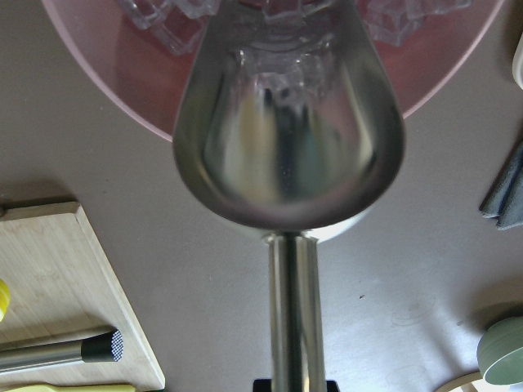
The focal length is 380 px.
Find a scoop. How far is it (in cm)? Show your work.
Location: (288, 140)
Edge pixels: (174, 150), (362, 213)
Span in pixels = √((362 − 174)² + (213 − 150)²) = 198 px
Physical span ≈ 6.7 cm
Depth = focal length × physical span ÷ span in pixels = 380 × 6.7 ÷ 198 = 12.9 cm
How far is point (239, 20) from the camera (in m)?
0.152
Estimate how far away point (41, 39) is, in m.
0.243
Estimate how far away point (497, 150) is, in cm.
35.2
